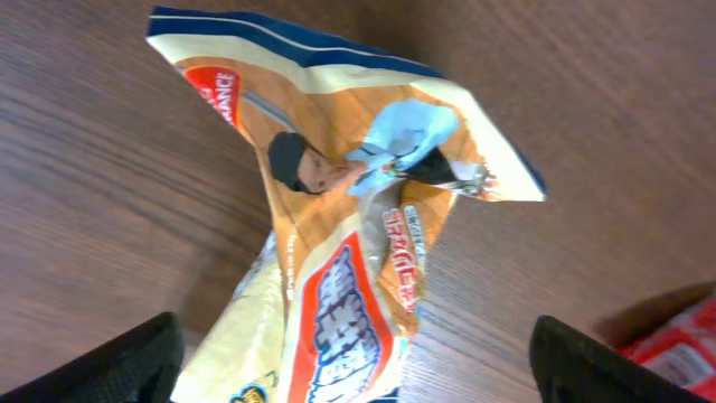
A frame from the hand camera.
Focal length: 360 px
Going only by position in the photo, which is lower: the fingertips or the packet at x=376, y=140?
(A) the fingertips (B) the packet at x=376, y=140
(A)
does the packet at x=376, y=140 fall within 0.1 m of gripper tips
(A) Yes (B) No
(A)
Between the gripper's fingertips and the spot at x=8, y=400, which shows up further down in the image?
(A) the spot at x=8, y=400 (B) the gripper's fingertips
(A)
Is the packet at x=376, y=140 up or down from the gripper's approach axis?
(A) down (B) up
(B)
